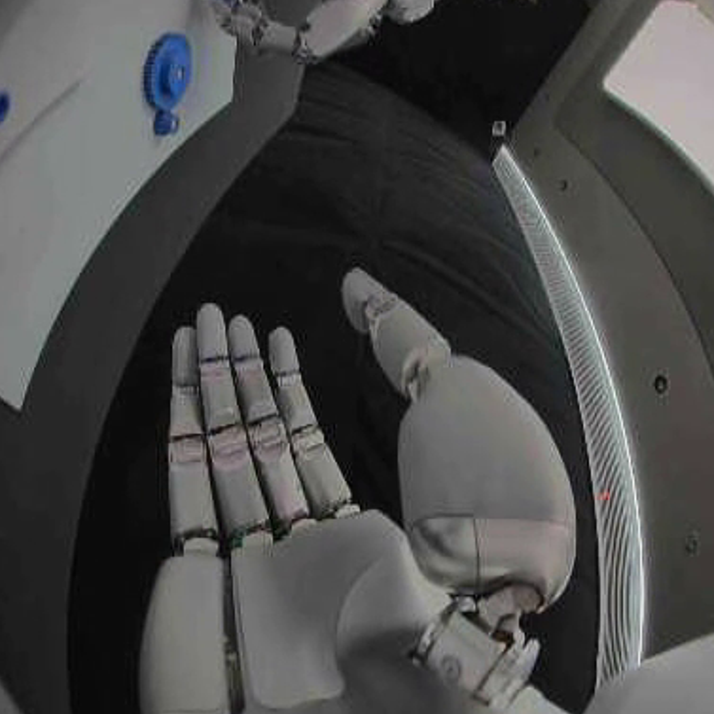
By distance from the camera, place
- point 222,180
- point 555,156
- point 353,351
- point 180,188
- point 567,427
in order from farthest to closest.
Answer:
point 555,156, point 567,427, point 353,351, point 222,180, point 180,188

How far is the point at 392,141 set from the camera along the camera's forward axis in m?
1.603

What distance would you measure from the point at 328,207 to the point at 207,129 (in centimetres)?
79.4

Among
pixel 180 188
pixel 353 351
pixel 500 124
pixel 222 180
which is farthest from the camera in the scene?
pixel 500 124

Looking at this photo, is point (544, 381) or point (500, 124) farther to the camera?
point (500, 124)

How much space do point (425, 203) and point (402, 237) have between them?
0.417m

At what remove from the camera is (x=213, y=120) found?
0.265m

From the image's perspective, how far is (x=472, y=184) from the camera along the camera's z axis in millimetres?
1913

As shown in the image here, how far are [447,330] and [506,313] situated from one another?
0.559 metres

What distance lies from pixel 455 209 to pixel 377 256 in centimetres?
89.7

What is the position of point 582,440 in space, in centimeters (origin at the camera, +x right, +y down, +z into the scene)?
(135.5, 39.2, 112.9)

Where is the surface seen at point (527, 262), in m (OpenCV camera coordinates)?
(1.401, -0.637, 1.760)

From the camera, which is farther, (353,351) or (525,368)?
(525,368)

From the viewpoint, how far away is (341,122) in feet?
4.727

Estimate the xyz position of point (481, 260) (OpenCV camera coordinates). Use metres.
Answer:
(0.750, -0.471, 1.378)

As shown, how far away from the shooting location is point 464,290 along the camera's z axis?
1.165 m

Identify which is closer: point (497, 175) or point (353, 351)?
point (353, 351)

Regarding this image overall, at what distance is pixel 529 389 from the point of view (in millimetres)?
1081

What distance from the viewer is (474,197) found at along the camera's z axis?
1.786 m

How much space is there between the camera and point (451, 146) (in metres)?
2.180

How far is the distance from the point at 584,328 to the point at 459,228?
102.8 cm

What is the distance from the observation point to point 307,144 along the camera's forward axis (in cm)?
117.1

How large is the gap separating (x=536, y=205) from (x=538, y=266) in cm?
53.2
